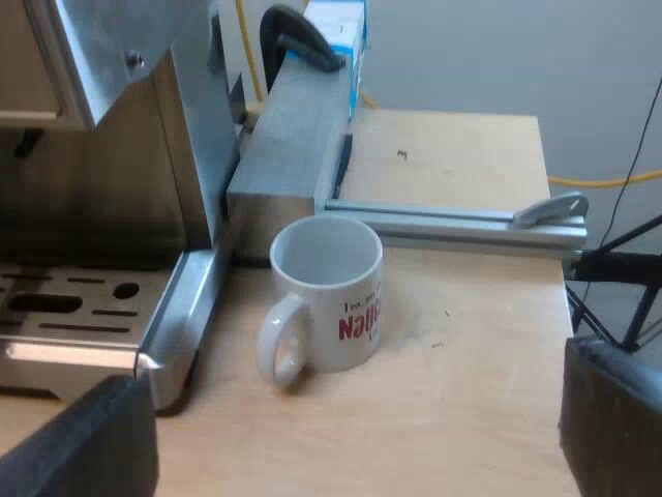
Q: I want to know how far the white mug at pixel (323, 326) is from the camera. [meters] Reply in plain English.
A: Its depth is about 0.450 meters.
Q: What's the as-the-crow-flies distance from the slotted drip tray at pixel (81, 304) to the white mug at pixel (323, 326) (meters)? Reply in plain English.
A: Close to 0.180 meters.
Q: The length of the white mug at pixel (323, 326) is what (meters)? Reply in plain English.
A: I'd guess 0.118 meters.
